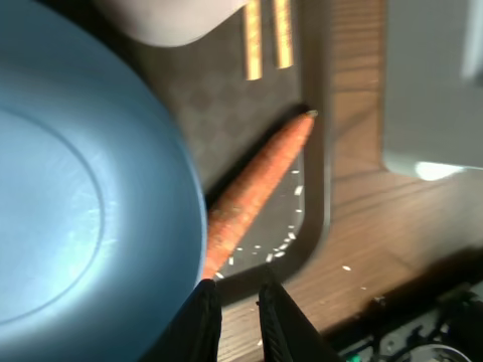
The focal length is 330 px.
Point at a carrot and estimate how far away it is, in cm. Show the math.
Position in the image: (234, 211)
Edges: (235, 179), (266, 199)
Size in pixels = √((266 - 235)² + (199 - 179)²) = 37 px
Real size ≈ 2.2 cm
Depth = focal length · real size / size in pixels = 330 · 2.2 / 37 = 19.6 cm
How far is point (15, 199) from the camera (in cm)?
15.7
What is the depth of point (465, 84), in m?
0.19
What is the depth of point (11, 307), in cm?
17.0
